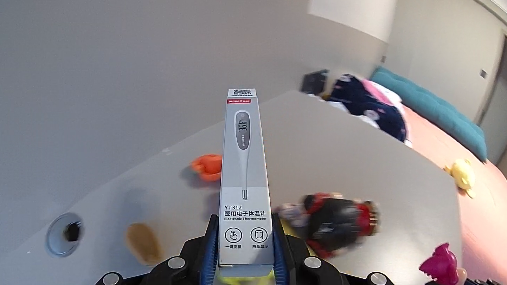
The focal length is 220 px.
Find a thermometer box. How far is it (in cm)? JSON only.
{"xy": [245, 213], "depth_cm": 10.7}
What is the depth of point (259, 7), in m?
0.288
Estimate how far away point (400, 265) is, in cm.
20.0
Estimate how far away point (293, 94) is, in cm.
52.2
